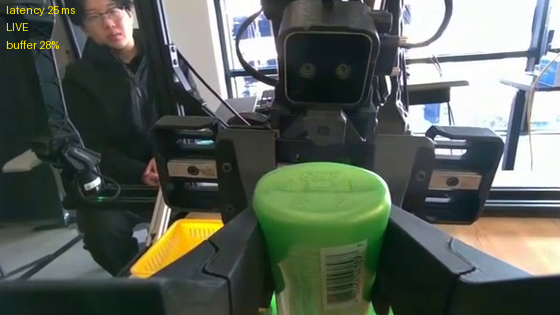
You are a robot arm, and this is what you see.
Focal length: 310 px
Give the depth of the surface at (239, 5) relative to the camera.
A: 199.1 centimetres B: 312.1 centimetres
B: 312.1 centimetres
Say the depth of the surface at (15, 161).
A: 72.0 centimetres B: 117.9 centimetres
B: 117.9 centimetres
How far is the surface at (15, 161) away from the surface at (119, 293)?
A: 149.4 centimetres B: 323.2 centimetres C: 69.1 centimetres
A: 149.4 centimetres
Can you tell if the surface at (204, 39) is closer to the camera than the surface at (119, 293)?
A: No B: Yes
A: No
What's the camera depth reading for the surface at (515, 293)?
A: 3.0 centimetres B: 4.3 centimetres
B: 4.3 centimetres
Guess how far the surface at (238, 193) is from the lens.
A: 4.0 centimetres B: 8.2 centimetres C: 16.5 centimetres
C: 16.5 centimetres
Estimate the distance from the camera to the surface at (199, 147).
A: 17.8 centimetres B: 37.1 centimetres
A: 17.8 centimetres
